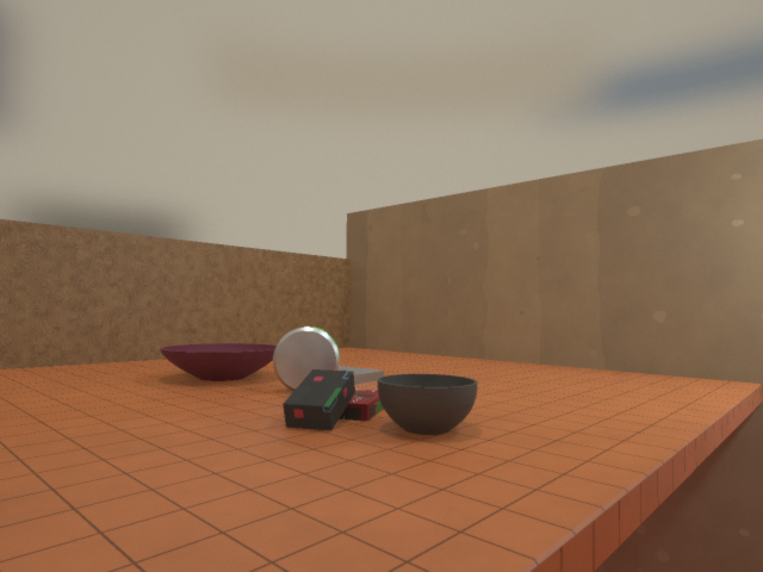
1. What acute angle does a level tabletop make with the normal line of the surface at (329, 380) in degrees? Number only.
71
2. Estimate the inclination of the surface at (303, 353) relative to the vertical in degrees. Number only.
0
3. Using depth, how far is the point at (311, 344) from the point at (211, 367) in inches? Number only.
6.5
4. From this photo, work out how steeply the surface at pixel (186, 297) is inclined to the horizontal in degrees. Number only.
90
